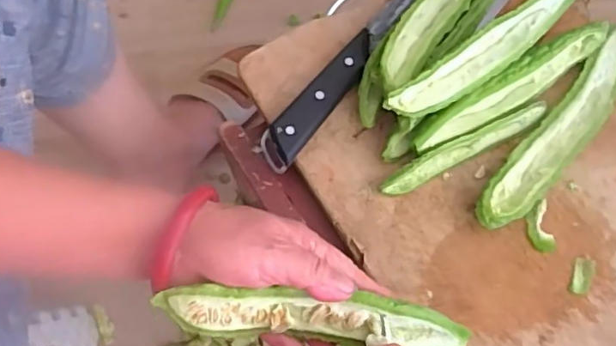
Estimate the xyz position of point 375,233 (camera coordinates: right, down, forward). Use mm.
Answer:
(53, 48, 447)

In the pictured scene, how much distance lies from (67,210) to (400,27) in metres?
0.281

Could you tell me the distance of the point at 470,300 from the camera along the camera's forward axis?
0.430 m

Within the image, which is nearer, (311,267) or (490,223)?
(311,267)

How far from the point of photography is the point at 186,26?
2.567 ft

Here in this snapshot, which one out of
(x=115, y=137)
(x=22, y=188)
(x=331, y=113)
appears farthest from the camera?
(x=115, y=137)

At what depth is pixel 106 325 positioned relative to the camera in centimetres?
64.7

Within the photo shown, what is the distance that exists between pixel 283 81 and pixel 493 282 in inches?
9.36

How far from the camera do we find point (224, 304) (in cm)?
32.4

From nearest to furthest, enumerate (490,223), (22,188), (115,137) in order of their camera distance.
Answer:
(22,188) < (490,223) < (115,137)

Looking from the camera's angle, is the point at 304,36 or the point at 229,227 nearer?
the point at 229,227

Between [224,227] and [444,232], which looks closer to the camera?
[224,227]

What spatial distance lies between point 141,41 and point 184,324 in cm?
54.5

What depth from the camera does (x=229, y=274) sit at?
318mm

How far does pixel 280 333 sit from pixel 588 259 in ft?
0.824

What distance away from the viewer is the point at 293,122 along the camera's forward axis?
0.459m

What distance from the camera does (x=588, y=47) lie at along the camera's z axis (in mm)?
477

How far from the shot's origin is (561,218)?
449 millimetres

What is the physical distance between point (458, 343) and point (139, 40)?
23.96 inches

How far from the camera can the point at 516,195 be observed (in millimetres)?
443

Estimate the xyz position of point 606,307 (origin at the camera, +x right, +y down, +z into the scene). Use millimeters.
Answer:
(224, 101, 426)

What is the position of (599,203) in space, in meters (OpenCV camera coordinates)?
(0.231, 0.024, 0.451)

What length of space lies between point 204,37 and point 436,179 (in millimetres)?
444
